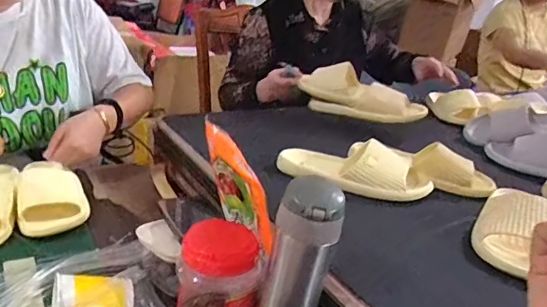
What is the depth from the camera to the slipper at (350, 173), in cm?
79.1
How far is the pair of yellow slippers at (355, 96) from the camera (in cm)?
106.1
